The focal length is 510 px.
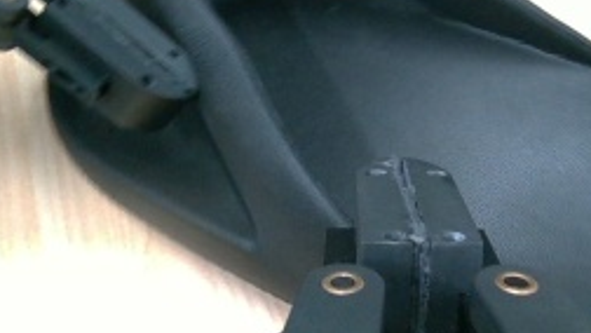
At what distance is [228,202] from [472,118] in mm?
81

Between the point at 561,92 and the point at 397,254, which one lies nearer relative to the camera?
the point at 397,254

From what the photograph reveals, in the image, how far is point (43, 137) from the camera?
236 millimetres

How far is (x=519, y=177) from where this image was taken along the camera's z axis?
5.45 inches

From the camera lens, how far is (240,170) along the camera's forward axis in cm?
13.6

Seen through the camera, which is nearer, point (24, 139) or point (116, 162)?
point (116, 162)

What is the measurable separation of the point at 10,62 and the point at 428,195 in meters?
0.255

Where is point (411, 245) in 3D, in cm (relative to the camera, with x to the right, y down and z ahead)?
(1.8, 1.2, 7.6)

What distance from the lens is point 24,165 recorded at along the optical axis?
23.0 centimetres

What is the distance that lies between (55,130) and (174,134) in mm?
79

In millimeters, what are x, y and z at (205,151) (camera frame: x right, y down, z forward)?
(-28, -5, 169)

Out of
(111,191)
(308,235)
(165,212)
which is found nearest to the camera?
(308,235)

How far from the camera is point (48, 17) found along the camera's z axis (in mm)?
134

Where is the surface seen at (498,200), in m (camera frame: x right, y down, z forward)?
(0.055, 0.009, 0.133)

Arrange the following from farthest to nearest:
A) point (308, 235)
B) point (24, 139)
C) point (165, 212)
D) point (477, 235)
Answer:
point (24, 139) → point (165, 212) → point (308, 235) → point (477, 235)

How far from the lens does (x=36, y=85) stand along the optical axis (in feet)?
0.845

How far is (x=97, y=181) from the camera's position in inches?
7.76

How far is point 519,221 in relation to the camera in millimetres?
126

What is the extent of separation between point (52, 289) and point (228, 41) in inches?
4.48

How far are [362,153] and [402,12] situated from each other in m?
0.063

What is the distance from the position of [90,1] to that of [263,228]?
75mm

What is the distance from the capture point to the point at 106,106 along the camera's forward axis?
14.7 cm

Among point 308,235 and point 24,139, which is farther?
point 24,139
